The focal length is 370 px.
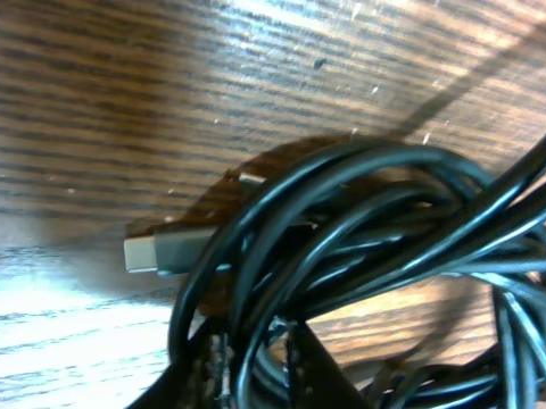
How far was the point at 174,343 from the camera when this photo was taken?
0.09 meters

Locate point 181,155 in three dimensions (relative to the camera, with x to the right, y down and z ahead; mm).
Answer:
(-20, -11, 80)

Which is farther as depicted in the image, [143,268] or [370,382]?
[370,382]

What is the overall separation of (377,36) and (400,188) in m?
0.04

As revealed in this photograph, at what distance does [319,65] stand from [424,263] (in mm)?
51

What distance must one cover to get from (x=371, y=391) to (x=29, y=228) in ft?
0.40

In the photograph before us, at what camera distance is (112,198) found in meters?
0.08

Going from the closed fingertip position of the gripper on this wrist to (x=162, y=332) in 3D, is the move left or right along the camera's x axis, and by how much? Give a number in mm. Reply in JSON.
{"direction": "left", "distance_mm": 26}

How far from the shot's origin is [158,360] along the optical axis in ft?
0.34

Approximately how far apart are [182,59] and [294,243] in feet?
0.16

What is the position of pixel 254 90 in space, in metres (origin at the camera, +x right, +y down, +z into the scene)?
(-0.004, -0.024, 0.079)

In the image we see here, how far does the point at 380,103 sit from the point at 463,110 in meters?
0.03

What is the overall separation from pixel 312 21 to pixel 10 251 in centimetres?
8.1

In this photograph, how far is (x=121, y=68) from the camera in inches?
2.71

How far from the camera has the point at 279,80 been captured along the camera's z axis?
0.261 ft

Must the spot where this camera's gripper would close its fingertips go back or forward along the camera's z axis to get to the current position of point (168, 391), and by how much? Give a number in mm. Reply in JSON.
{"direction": "back", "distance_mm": 37}

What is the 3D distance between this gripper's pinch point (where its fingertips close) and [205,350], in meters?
0.03

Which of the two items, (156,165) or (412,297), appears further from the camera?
(412,297)

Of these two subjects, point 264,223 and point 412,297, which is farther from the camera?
point 412,297

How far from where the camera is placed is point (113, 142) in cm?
7.4

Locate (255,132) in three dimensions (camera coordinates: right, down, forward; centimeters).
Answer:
(-0.4, -1.6, 8.3)

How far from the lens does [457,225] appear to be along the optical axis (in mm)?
84

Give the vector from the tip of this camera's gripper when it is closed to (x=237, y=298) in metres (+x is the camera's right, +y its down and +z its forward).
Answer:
(-0.004, -0.012, -0.007)

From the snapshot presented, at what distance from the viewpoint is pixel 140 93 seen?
72 mm

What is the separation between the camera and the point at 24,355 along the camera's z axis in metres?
0.09
